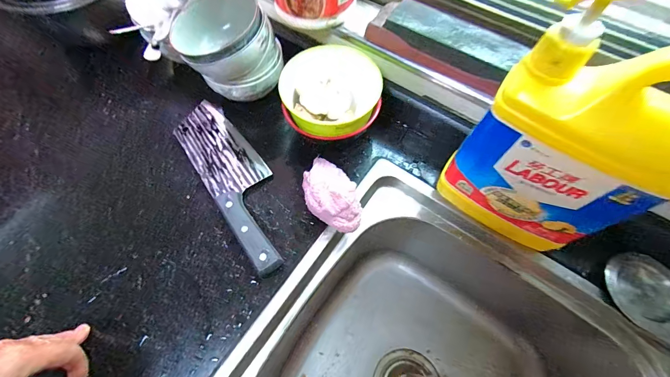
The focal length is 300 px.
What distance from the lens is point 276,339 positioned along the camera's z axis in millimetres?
334

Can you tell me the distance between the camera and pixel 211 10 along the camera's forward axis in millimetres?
373

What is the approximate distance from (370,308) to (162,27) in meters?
0.543

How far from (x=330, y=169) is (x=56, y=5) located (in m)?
0.448

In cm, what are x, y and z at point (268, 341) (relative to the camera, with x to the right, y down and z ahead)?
(-7.5, 17.0, 32.9)

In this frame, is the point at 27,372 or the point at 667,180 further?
the point at 27,372

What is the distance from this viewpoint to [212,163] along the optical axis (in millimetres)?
404

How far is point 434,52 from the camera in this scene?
0.349 meters

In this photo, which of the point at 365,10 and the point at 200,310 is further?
the point at 365,10

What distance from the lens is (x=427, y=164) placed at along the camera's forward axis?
0.404m

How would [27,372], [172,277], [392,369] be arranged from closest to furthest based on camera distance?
[27,372]
[172,277]
[392,369]

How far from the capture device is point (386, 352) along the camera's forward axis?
0.496m

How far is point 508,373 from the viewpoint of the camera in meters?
0.444

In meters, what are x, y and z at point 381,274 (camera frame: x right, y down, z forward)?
(0.084, 0.154, 0.530)

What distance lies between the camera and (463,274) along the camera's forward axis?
510mm

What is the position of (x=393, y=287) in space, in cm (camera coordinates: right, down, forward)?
(10.3, 17.6, 52.6)

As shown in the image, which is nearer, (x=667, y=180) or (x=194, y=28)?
(x=667, y=180)

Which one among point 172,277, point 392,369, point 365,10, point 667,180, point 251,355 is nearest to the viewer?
point 667,180

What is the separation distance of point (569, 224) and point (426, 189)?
0.514 feet

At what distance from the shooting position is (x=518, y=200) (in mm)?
294

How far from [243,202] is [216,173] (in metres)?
0.060

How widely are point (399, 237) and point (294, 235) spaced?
9.31 inches

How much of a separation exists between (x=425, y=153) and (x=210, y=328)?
34.3 centimetres
